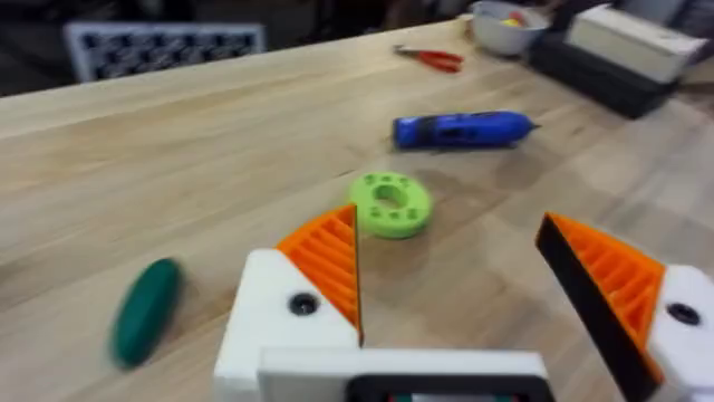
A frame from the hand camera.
Estimate the true distance between the white bowl at (508, 27) and the blue screwdriver at (460, 127). (Unit: cm) Just the number. Answer: 36.8
From this photo, how wide is the dark green vegetable at (146, 310), in cm? Just the number. Answer: 3.6
What's the depth of the blue screwdriver at (460, 127) in this frame, in cm? Just the number. Answer: 52.7
Where along the depth axis is the white bowl at (508, 27), counting from the camera, in cm? Just the number. Answer: 76.5
What does the dark green vegetable at (146, 310) measure lengthwise, in cm? Just the number. Answer: 8.5
the blue screwdriver at (460, 127), width
(Unit: cm) Just the number. Answer: 4.8
